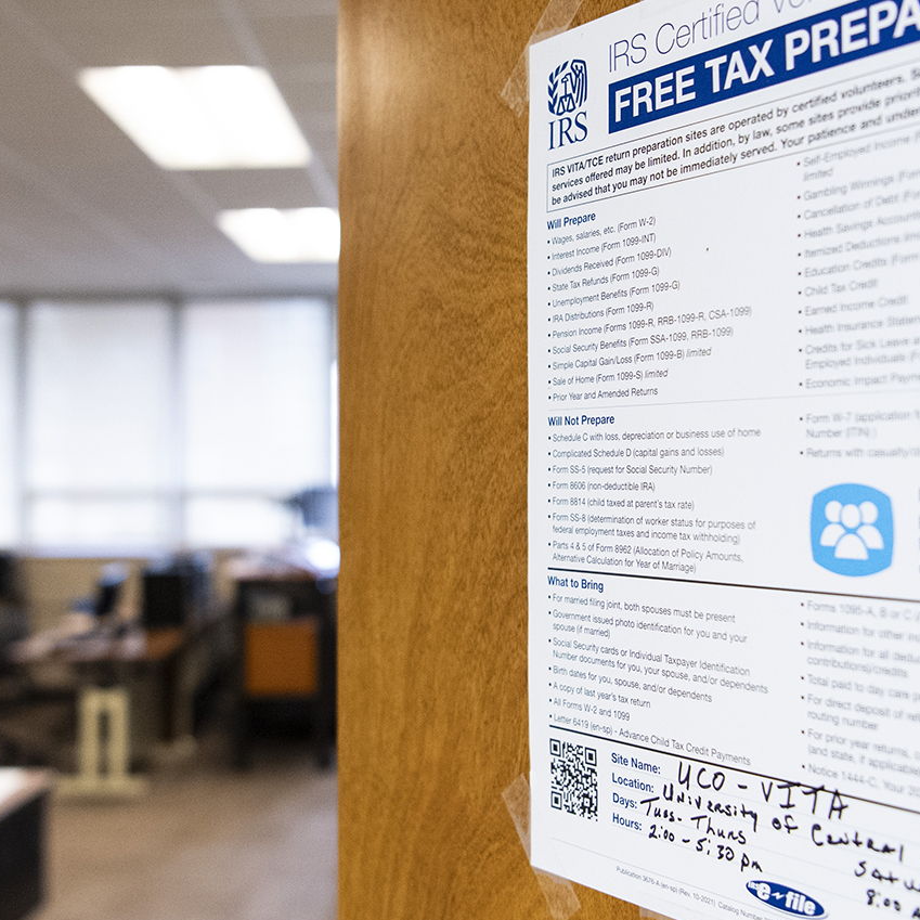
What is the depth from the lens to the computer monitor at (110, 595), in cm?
753.1
